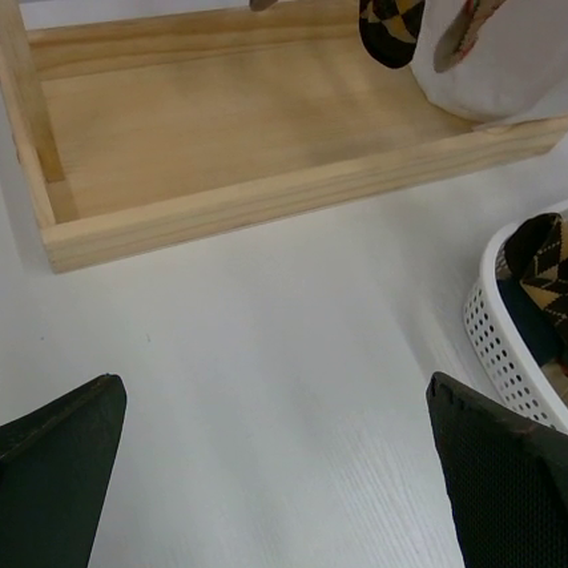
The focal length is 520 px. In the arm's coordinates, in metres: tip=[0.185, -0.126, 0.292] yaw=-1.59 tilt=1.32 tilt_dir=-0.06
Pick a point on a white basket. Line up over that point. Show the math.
White basket: pixel (488, 331)
Spot straight below the gripper: (213, 500)
Error right in the picture ≈ 0.222 m
Error up in the picture ≈ 0.132 m
Picture right, in the arm's axes = (cos(yaw), sin(yaw)) = (cos(-1.59), sin(-1.59)) = (-0.019, -1.000)
Picture up, in the arm's axes = (-sin(yaw), cos(yaw)) = (1.000, -0.019)
Move = error right * picture right + error up * picture up = 0.222 * (-0.019, -1.000) + 0.132 * (1.000, -0.019) = (0.128, -0.225) m
New position = tip + move = (0.185, -0.126) + (0.128, -0.225) = (0.313, -0.351) m
Length of the move = sqrt(0.128^2 + (-0.225)^2) = 0.259 m
Lined up before moving (within 0.02 m)? 0.259 >= 0.02, so no
